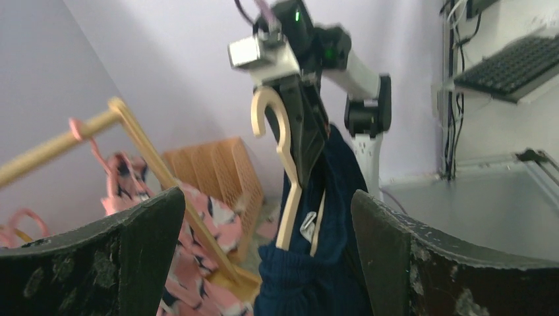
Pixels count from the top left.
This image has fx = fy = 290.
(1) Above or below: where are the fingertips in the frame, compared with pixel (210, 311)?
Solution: above
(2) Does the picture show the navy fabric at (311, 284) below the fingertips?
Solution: yes
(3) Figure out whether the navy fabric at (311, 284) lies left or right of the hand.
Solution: right
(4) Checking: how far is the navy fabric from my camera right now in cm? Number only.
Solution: 28.0
